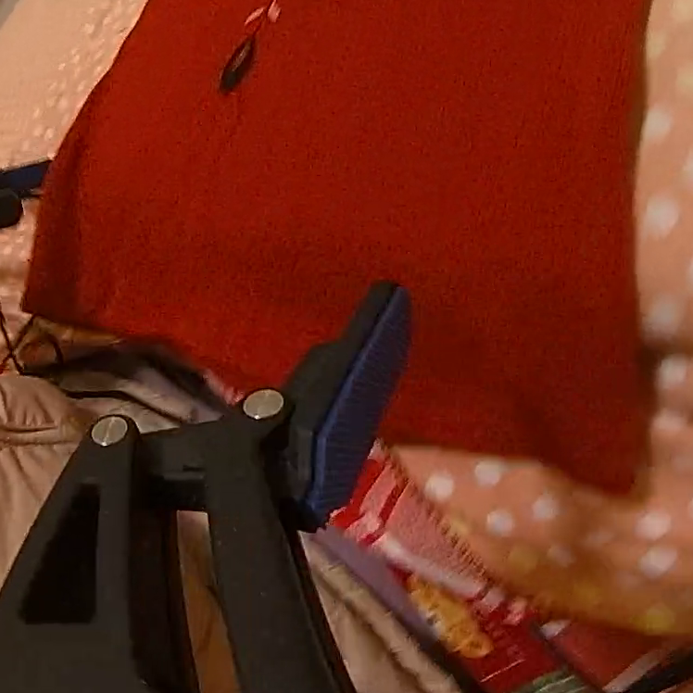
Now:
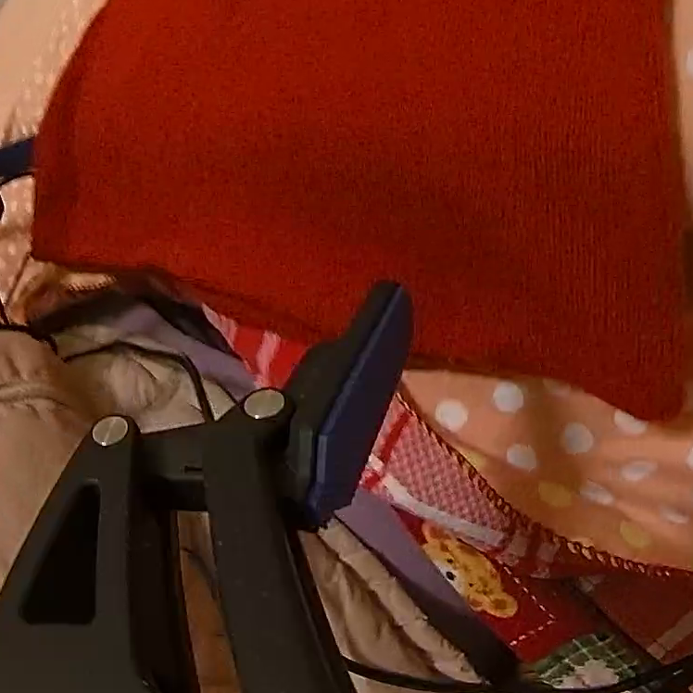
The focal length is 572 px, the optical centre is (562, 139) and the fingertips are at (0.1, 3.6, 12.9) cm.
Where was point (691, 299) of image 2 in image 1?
[643, 402]
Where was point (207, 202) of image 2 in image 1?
[210, 287]
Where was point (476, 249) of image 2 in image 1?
[460, 354]
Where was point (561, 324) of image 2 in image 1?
[533, 416]
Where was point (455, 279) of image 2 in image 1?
[442, 376]
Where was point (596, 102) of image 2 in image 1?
[566, 246]
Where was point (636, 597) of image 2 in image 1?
[592, 644]
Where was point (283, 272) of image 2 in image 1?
[288, 358]
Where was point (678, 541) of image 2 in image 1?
[626, 600]
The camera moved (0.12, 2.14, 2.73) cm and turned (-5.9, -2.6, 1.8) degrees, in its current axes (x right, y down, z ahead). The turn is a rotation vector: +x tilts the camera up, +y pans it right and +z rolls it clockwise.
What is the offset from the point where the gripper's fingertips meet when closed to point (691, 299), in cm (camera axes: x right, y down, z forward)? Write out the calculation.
Same point in image 1: (643, 402)
Lens distortion: too large to triangulate
Estimated depth ≈ 13.4 cm
Right of the camera ≈ 3.2 cm
Down from the camera ≈ 3.9 cm
From the fingertips = (right, down, depth) - fingertips = (3.2, 3.9, 13.4) - (0.1, 3.6, 12.9) = (3.1, 0.3, 0.5) cm
Between the fingers? maybe
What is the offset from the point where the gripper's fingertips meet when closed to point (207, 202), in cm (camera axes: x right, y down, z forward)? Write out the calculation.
Same point in image 1: (210, 287)
Lens distortion: too large to triangulate
Estimated depth ≈ 18.6 cm
Right of the camera ≈ -13.6 cm
Down from the camera ≈ 2.4 cm
From the fingertips = (right, down, depth) - fingertips = (-13.6, 2.4, 18.6) - (0.1, 3.6, 12.9) = (-13.7, -1.2, 5.7) cm
Between the fingers? no
